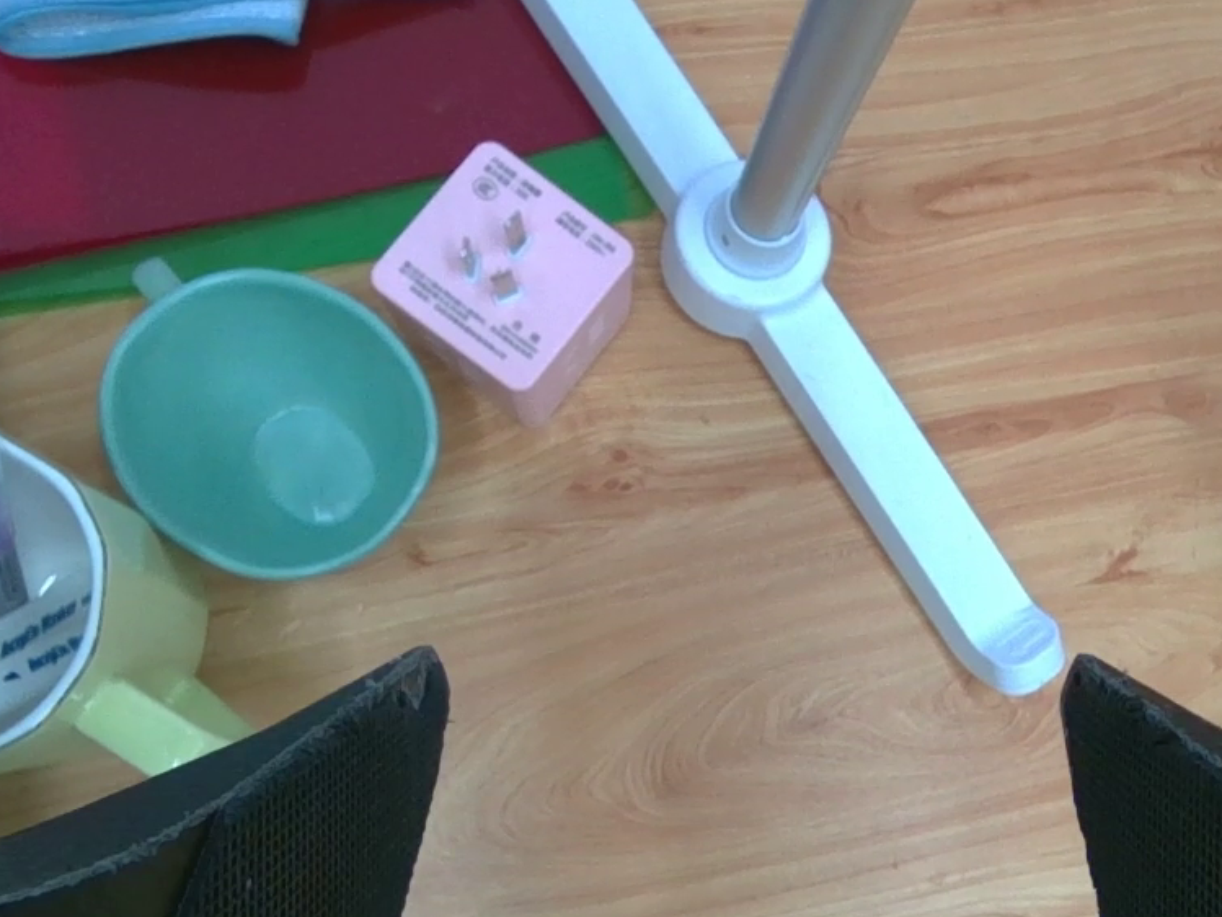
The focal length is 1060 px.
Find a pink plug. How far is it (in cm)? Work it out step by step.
Pixel: (506, 268)
Endpoints: (449, 360), (570, 200)
Span in pixels = √((570 - 449)² + (360 - 200)²) = 201 px
Real span ≈ 6.3 cm
Distance from the camera = focal length · real span / span in pixels = 1060 · 6.3 / 201 = 33.2 cm
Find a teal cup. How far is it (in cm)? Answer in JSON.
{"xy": [266, 415], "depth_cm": 35.5}
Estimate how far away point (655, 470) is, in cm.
38.3
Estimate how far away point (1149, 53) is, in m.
0.446
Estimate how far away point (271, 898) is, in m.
0.096
